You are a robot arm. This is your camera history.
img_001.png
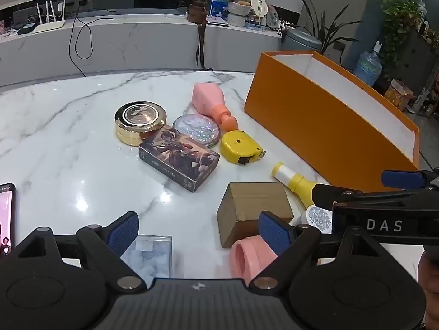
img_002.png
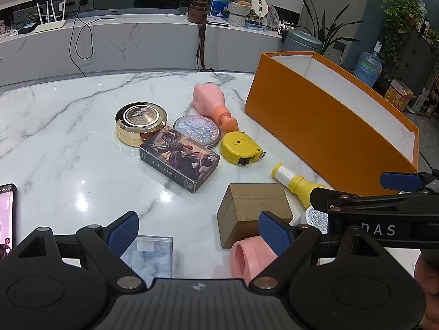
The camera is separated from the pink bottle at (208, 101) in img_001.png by 13.6 in.
